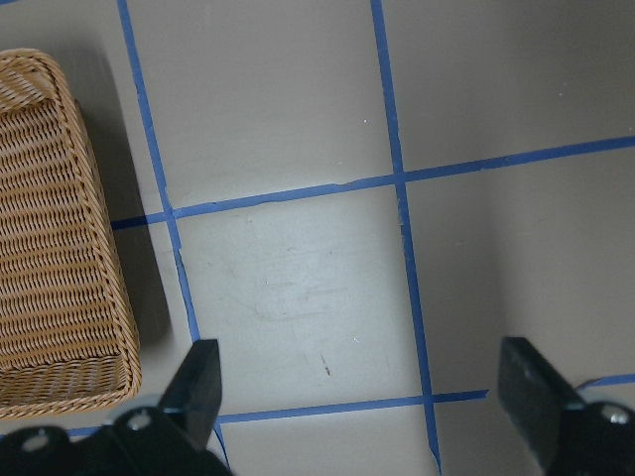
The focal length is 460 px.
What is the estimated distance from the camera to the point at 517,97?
1.389ft

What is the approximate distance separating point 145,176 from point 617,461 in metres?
0.47

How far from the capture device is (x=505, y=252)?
0.45 meters

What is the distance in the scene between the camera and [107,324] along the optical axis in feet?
1.58

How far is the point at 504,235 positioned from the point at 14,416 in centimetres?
50.5

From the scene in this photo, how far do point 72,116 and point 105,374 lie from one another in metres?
0.26

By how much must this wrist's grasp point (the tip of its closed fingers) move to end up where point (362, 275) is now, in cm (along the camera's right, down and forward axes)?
(2.6, 0.1, 31.1)

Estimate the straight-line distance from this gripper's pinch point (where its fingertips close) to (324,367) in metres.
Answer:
0.35

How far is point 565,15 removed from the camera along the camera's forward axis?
40.6cm

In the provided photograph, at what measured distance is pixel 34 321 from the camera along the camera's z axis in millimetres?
490

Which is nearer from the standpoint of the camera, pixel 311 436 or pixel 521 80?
pixel 521 80

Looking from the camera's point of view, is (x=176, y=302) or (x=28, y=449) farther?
(x=176, y=302)

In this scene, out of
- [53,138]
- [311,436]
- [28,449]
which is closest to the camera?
[28,449]

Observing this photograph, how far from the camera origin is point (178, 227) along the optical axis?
47.8 cm

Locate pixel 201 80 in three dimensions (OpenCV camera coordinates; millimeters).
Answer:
(-119, -150, 447)

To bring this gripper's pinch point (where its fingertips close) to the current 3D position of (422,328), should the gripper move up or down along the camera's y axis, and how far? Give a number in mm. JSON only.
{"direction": "down", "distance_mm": 56}

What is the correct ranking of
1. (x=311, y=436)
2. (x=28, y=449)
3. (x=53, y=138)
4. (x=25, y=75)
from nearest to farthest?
(x=28, y=449)
(x=25, y=75)
(x=53, y=138)
(x=311, y=436)

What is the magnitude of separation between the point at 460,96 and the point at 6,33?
1.464 ft

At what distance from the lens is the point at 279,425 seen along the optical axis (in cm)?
51.1

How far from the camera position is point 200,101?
451mm

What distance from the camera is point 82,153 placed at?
1.317ft

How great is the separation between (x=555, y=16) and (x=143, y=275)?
467 millimetres

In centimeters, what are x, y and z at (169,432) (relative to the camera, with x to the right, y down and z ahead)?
(-3.2, 4.1, 9.5)

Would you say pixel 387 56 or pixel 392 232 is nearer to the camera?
pixel 387 56

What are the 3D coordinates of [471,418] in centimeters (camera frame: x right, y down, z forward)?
(15.4, 19.3, 48.9)

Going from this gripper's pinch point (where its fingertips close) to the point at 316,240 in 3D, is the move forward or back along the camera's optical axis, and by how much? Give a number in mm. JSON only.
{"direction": "forward", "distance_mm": 308}

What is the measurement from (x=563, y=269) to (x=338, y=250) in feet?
0.72
